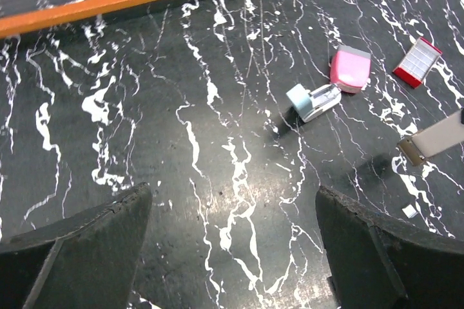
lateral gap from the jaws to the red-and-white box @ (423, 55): 25.4 centimetres to the right
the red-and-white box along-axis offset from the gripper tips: 26.3 centimetres
